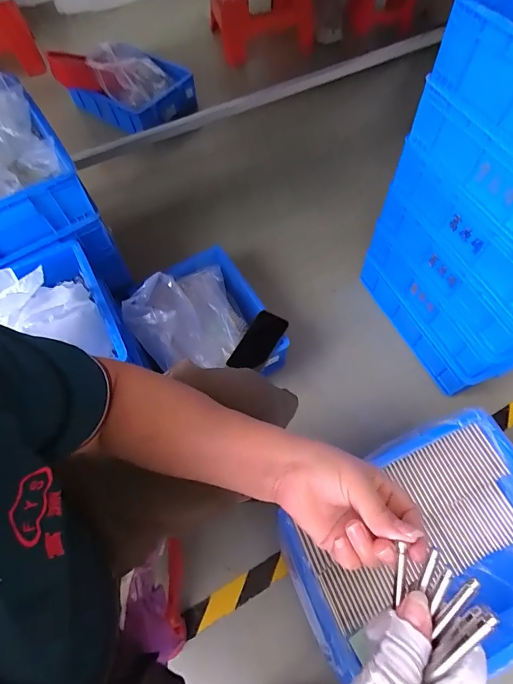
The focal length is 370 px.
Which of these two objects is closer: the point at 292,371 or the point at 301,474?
the point at 301,474

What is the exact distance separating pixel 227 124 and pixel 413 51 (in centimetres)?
72.3

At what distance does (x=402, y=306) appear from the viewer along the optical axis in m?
0.91

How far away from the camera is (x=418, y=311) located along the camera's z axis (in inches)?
34.07

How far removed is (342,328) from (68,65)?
118.2 centimetres

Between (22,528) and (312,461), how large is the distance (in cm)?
20.8

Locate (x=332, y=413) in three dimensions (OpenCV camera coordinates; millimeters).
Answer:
(207, 194, 1009)

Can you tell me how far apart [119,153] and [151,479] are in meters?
0.96

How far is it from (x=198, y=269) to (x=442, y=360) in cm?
62.2

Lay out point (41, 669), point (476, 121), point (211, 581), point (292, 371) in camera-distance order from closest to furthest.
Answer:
1. point (41, 669)
2. point (476, 121)
3. point (211, 581)
4. point (292, 371)

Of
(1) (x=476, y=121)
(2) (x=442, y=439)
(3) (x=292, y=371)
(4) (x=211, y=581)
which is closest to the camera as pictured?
(1) (x=476, y=121)

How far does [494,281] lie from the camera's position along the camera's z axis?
630 mm

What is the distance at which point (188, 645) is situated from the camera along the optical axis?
26.46 inches

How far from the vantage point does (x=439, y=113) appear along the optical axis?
60.0cm

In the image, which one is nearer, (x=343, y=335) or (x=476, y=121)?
(x=476, y=121)

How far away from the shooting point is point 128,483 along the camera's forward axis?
0.39 m

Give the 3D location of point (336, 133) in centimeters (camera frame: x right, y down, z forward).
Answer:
(27.2, -71.1, 125.9)

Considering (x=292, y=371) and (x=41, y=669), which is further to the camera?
(x=292, y=371)

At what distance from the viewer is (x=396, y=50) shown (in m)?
1.28

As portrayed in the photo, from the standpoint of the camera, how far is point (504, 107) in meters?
0.51

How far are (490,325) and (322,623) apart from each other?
0.57 metres

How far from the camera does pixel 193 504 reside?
406 mm

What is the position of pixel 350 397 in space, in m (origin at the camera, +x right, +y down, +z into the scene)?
(0.259, 0.151, 1.013)
